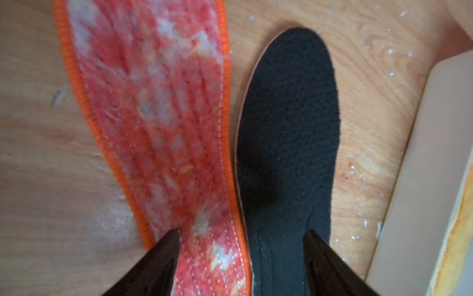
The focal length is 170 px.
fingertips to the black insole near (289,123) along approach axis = 4.3 centimeters.
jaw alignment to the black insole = Right: 3.4 centimeters; up: 4.9 centimeters.
